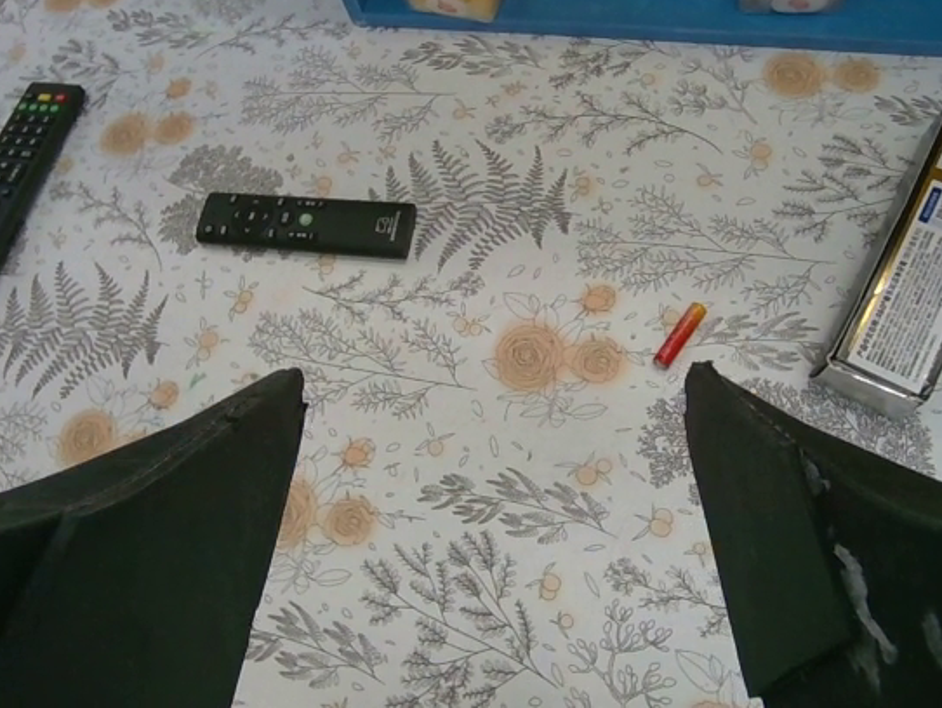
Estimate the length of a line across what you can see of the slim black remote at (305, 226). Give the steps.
True size: about 3.5 cm
Endpoints: (304, 250), (308, 199)
Size in the image = sqrt((308 - 304)^2 + (250 - 199)^2) = 51 px
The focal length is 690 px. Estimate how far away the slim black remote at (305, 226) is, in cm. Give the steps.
Distance = focal length * true size / size in the image = 690 * 3.5 / 51 = 47.4 cm
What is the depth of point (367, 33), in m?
0.528
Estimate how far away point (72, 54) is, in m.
0.568
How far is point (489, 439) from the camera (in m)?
0.398
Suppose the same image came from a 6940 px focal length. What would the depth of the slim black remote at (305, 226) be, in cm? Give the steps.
Distance = focal length * true size / size in the image = 6940 * 3.5 / 51 = 476.3 cm
